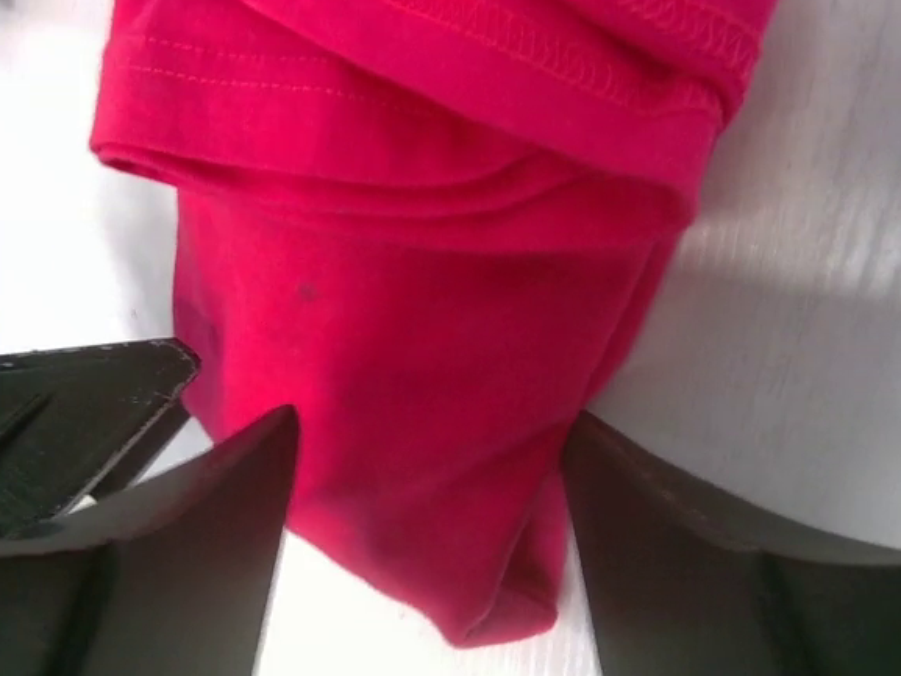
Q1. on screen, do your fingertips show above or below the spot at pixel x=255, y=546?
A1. Above

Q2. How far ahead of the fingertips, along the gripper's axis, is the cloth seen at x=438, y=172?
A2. About 10 mm

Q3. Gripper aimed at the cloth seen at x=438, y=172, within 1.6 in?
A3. No

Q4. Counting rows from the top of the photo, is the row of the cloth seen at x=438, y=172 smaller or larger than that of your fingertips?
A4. Smaller

